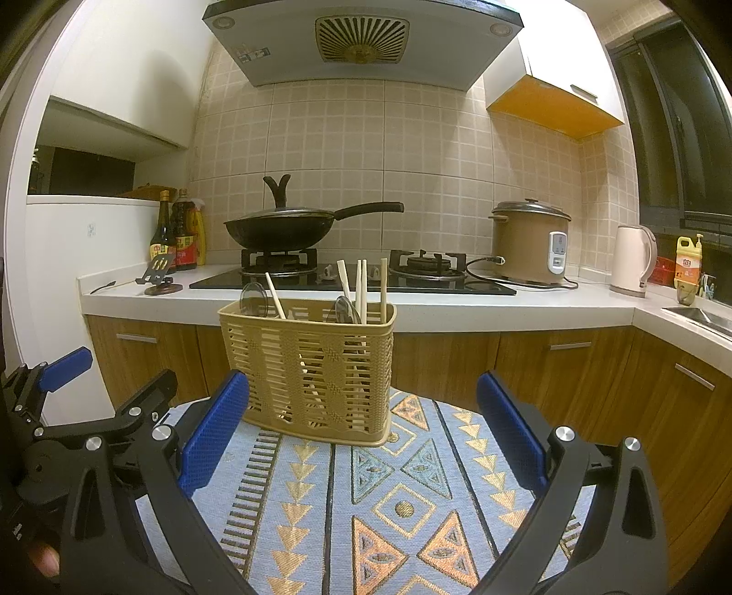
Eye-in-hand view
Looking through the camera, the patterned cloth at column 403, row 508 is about 19.5 cm away.
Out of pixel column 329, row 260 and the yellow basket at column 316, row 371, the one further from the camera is pixel column 329, row 260.
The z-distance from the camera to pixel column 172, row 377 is 13.5 cm.
